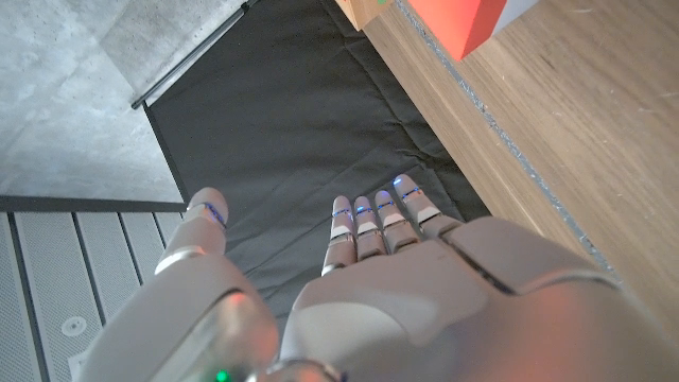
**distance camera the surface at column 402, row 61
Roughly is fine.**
Approx. 51 cm.

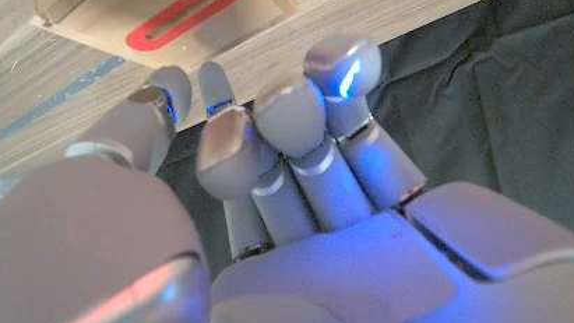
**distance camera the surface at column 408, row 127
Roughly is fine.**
Approx. 48 cm.

